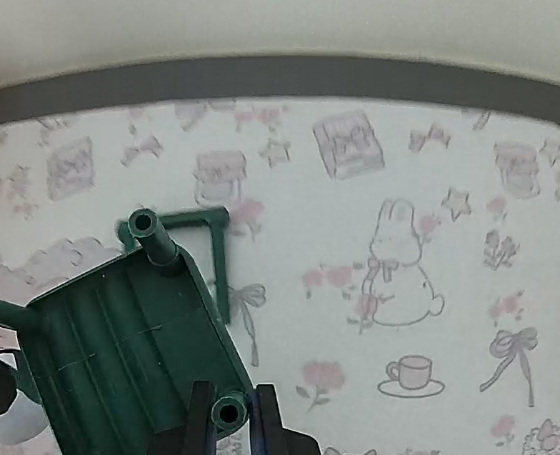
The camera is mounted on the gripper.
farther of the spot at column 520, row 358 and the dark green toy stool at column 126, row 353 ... spot at column 520, row 358
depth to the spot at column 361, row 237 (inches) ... 9.3
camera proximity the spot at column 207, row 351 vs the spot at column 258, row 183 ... spot at column 207, row 351
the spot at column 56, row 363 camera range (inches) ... 4.7
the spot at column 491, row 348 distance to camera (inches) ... 8.3
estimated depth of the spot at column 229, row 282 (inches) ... 9.2
